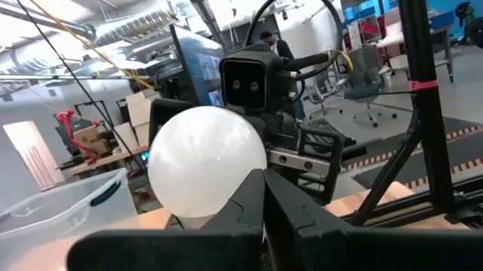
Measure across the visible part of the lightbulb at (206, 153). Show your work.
True span ≈ 6.2 cm
Edges: (157, 198), (244, 119)
Span in pixels = √((244 − 157)² + (198 − 119)²) = 118 px
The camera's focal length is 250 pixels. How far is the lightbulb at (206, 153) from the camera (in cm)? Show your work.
Distance from the camera = focal length × true span ÷ span in pixels = 250 × 6.2 ÷ 118 = 13.1 cm
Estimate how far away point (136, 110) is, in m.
2.190
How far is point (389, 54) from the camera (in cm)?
502.7
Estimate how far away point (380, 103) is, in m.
4.471
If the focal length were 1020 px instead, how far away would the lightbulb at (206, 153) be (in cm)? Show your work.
Distance from the camera = focal length × true span ÷ span in pixels = 1020 × 6.2 ÷ 118 = 53.6 cm
